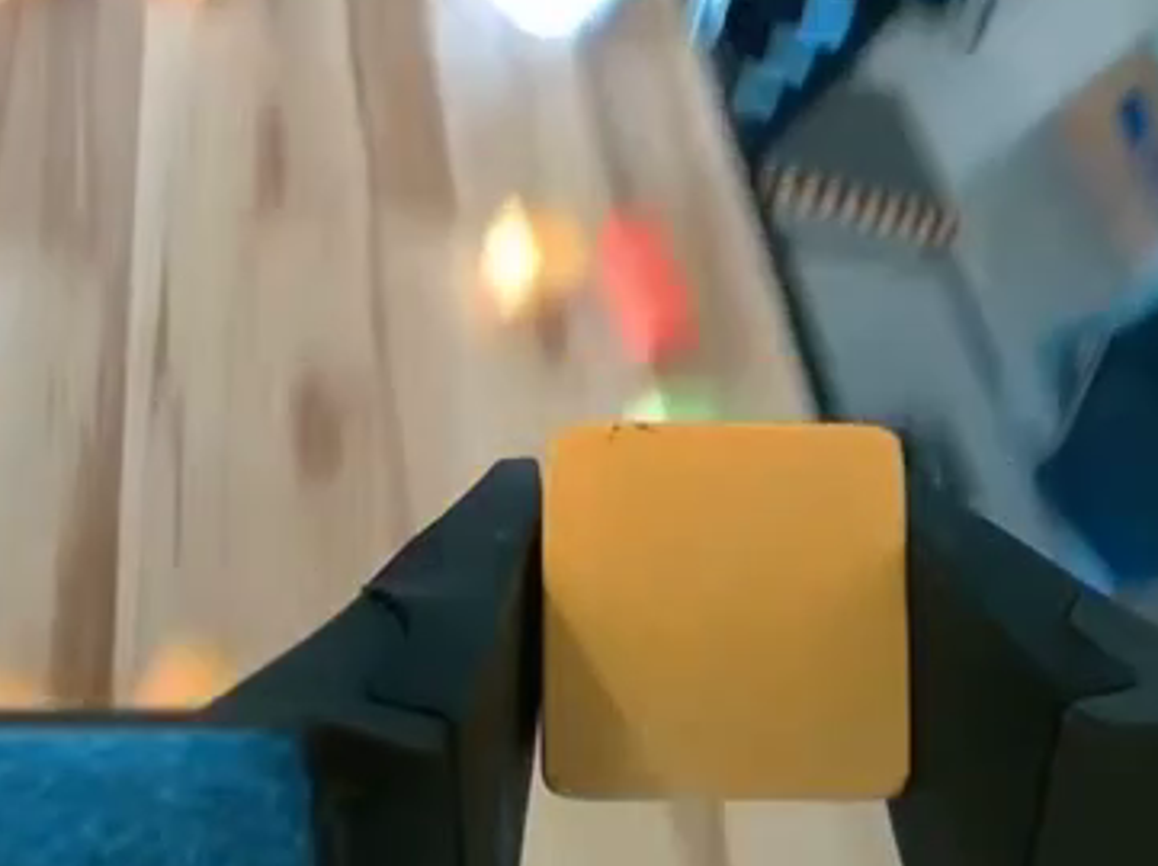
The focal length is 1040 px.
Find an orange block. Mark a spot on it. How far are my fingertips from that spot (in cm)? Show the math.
Where the fingertips would meet: pixel (700, 515), depth ≈ 11.0 cm
Orange block: pixel (720, 530), depth ≈ 8.5 cm
Ahead = object depth - fingertip depth = 8.5 - 11.0 = -2.5 cm
Right of the fingertips ≈ -0.1 cm
Down from the fingertips ≈ -0.3 cm
Distance = sqrt(ahead^2 + right^2 + down^2) = sqrt((-2.5)^2 + (-0.1)^2 + (-0.3)^2) = 2.5 cm
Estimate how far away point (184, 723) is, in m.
0.04
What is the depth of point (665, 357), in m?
0.49
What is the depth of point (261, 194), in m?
0.41
